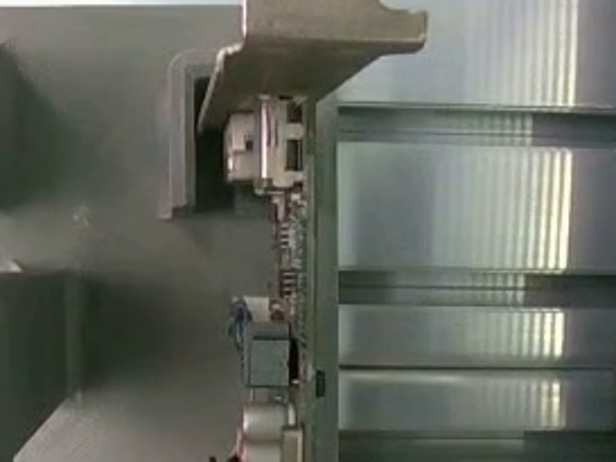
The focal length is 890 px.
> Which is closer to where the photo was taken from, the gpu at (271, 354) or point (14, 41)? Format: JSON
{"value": "gpu at (271, 354)"}
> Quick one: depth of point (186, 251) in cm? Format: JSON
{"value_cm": 21.0}
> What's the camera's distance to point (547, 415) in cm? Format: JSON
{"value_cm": 22.7}
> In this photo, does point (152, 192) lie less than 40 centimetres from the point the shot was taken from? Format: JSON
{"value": true}
